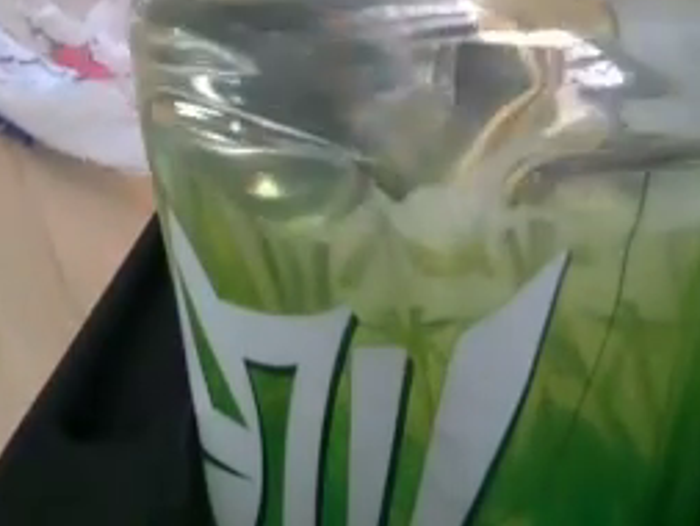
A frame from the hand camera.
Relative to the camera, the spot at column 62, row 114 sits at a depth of 451 millimetres.
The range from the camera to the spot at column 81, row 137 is 466 millimetres.
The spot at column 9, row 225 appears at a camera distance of 417 millimetres.
